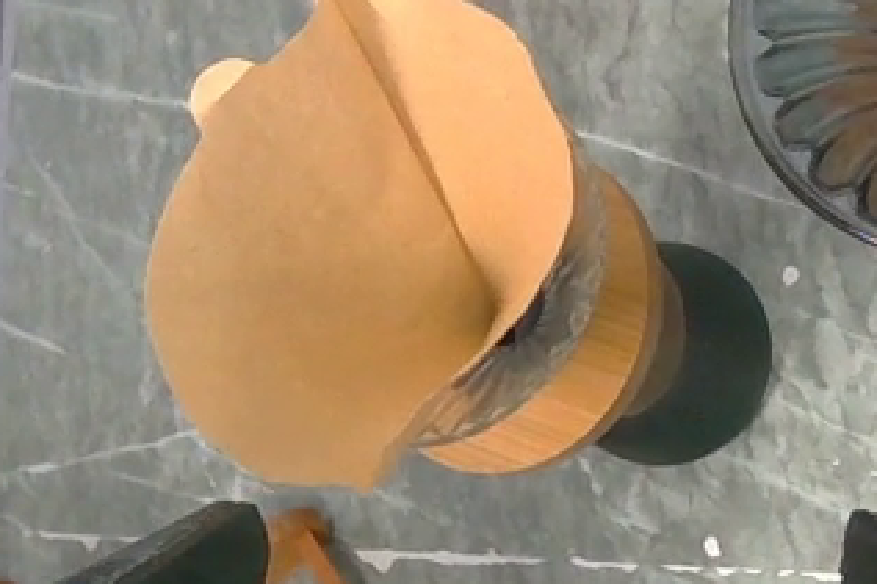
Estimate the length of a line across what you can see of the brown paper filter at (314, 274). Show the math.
Actual size ≈ 11.0 cm
Endpoints: (195, 425), (508, 31)
Size in the image = √((508 − 195)² + (425 − 31)²) = 503 px
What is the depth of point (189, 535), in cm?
12.7
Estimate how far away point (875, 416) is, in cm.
41.1
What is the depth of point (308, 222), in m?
0.265
